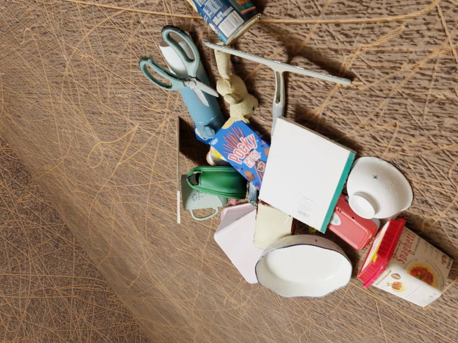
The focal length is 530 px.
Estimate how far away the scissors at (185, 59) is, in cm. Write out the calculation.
Opposite edges: (142, 57), (209, 106)
True size across the view ≈ 15.3 cm
Size in pixels = √((209 − 142)² + (106 − 57)²) = 83 px
Depth = focal length × true size ÷ size in pixels = 530 × 15.3 ÷ 83 = 97.7 cm
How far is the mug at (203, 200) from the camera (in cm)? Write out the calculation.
Opposite edges: (180, 176), (226, 203)
True size across the view ≈ 12.7 cm
Size in pixels = √((226 − 180)² + (203 − 176)²) = 53 px
Depth = focal length × true size ÷ size in pixels = 530 × 12.7 ÷ 53 = 127.0 cm
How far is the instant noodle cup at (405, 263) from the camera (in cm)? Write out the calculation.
Opposite edges: (369, 247), (447, 275)
True size across the view ≈ 14.4 cm
Size in pixels = √((447 − 369)² + (275 − 247)²) = 83 px
Depth = focal length × true size ÷ size in pixels = 530 × 14.4 ÷ 83 = 92.0 cm
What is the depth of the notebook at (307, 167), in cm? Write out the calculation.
Opposite edges: (319, 134), (286, 213)
True size across the view ≈ 15.8 cm
Size in pixels = √((319 − 286)² + (213 − 134)²) = 86 px
Depth = focal length × true size ÷ size in pixels = 530 × 15.8 ÷ 86 = 97.4 cm
